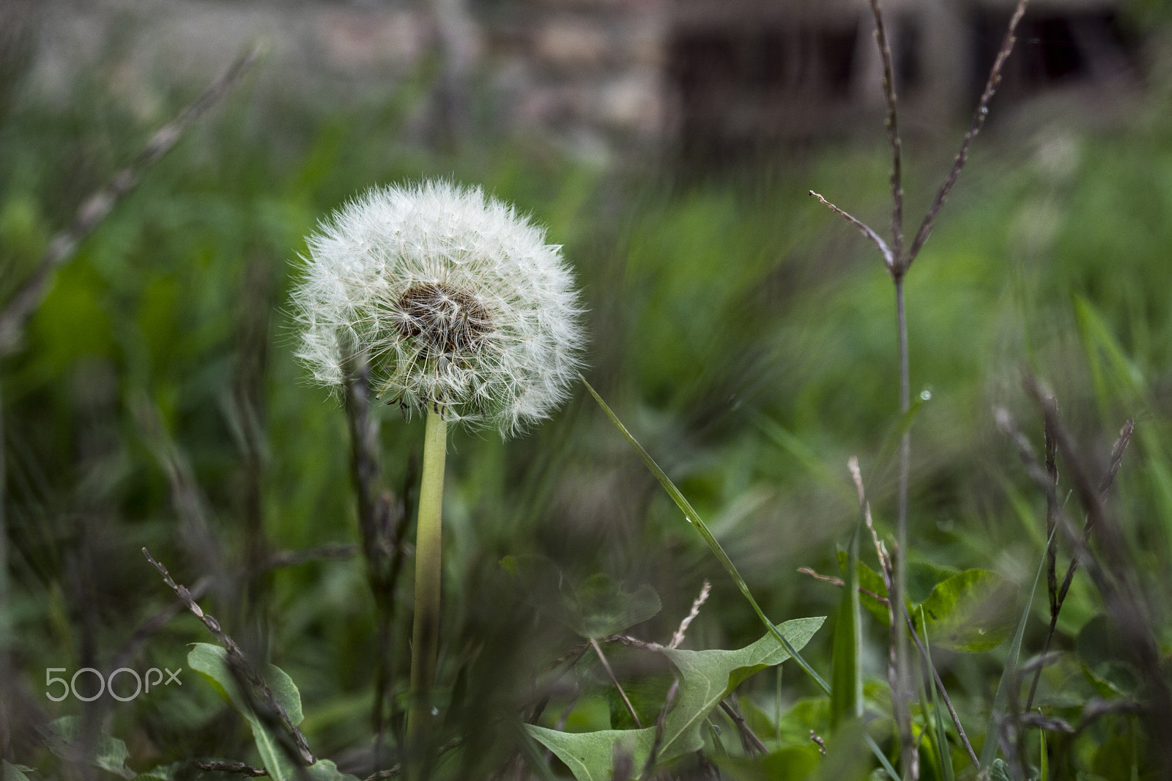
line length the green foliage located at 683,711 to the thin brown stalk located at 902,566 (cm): 4
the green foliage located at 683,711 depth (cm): 18
